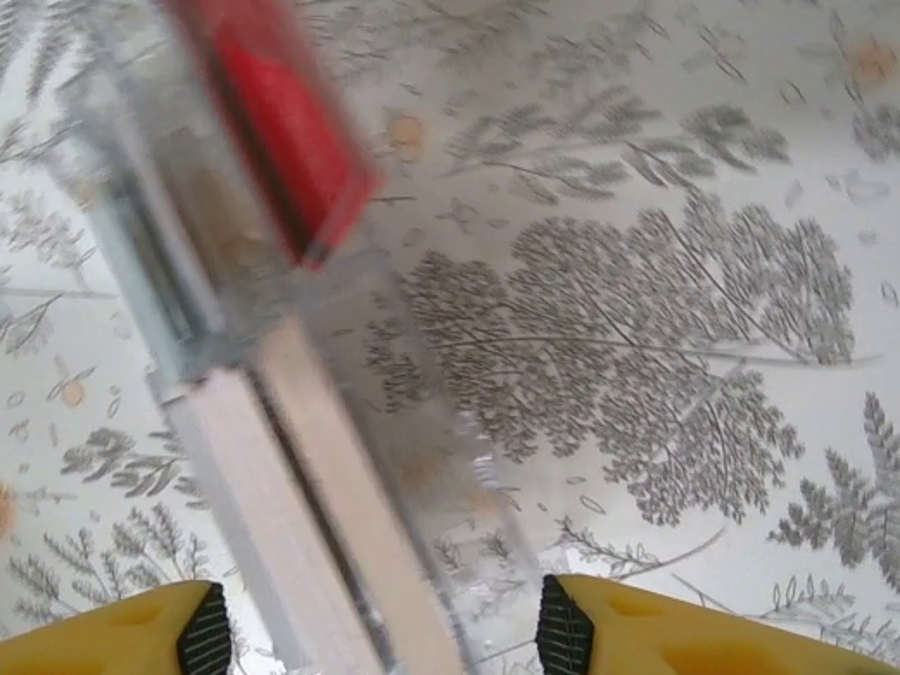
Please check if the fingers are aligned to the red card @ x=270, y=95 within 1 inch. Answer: No
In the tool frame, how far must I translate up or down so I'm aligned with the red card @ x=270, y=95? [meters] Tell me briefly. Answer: Go 0.060 meters up.
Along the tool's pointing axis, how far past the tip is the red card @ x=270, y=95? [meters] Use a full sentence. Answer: In the pointing direction, the distance still to close between the jaws and the red card @ x=270, y=95 is 0.087 meters.
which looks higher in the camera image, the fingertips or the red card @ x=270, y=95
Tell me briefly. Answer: The red card @ x=270, y=95 is higher in the camera image.
